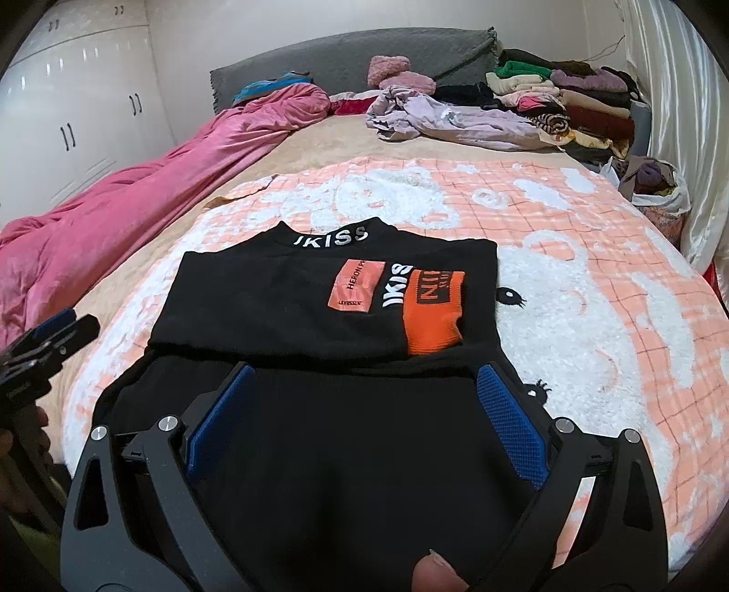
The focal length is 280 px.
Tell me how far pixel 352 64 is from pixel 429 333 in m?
2.01

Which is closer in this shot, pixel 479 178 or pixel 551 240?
pixel 551 240

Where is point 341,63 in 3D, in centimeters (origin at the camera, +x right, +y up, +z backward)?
(-16.0, 155.7, -147.0)

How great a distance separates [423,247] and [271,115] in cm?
111.7

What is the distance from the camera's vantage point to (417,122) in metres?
0.78

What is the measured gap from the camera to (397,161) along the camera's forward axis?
0.58 meters

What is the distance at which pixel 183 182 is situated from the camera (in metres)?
0.61

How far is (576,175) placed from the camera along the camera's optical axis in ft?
1.60

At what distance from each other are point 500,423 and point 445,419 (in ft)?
0.31

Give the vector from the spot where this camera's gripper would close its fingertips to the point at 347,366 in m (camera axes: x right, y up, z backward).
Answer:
(-0.014, -0.023, -0.084)

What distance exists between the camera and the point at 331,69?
1500 mm

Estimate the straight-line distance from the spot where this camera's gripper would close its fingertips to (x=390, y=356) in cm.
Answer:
8.4

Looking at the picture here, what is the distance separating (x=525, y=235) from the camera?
0.33m

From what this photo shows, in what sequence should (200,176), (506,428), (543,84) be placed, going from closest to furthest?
1. (506,428)
2. (200,176)
3. (543,84)

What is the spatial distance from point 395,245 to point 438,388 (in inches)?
7.03

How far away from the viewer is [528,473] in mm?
58

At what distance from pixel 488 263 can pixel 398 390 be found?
0.16 m

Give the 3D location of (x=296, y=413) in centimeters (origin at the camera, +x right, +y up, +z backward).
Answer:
(-4.9, -9.1, -18.8)

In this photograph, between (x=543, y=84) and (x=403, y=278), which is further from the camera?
(x=543, y=84)

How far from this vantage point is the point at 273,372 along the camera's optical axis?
0.22 m

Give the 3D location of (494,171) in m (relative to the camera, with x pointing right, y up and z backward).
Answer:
(0.279, 0.254, -0.519)

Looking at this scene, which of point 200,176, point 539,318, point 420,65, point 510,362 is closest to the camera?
point 510,362

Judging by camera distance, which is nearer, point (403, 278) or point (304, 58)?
point (403, 278)

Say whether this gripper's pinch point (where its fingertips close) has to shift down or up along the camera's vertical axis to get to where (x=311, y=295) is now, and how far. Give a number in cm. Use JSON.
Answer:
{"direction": "up", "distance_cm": 3.1}

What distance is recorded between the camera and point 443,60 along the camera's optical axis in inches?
53.40

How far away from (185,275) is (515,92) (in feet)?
5.70

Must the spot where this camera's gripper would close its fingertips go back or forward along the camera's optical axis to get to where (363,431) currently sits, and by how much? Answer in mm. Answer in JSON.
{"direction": "forward", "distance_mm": 45}
